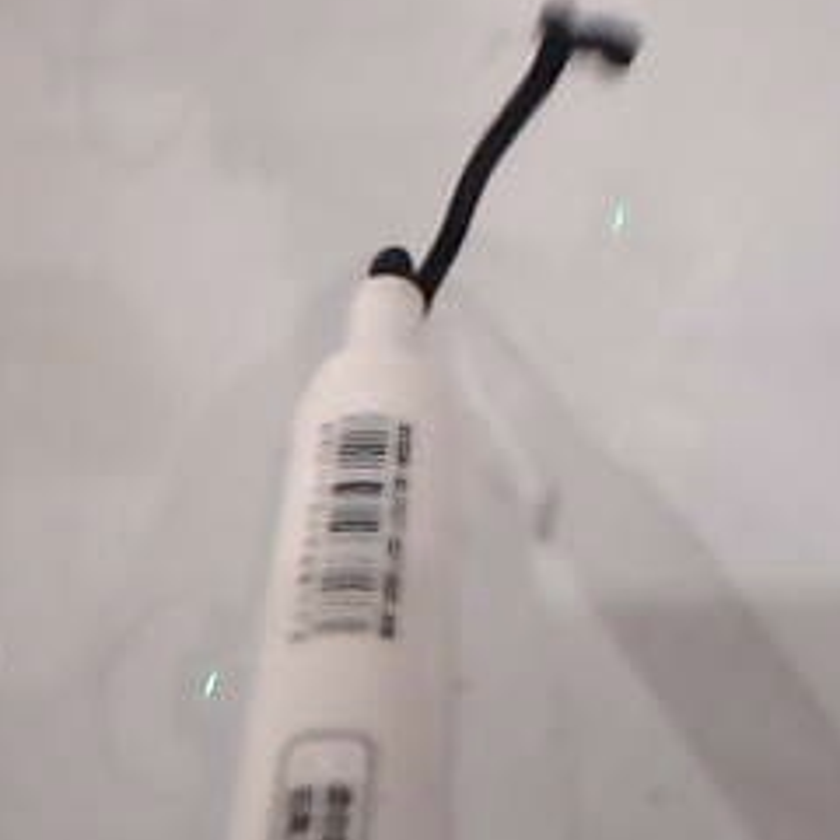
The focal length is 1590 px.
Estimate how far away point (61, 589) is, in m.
0.197
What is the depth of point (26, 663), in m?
0.203
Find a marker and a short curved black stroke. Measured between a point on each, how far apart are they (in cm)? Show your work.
Marker: at (330, 736), depth: about 10.6 cm
Short curved black stroke: at (484, 155), depth: about 16.0 cm
Difference across the image: about 4.9 cm
Depth difference = 16.0 - 10.6 = 5.4 cm
Distance = sqrt(difference across the image^2 + depth difference^2) = sqrt(4.9^2 + 5.4^2) = 7.3 cm
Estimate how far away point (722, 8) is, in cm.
14.7
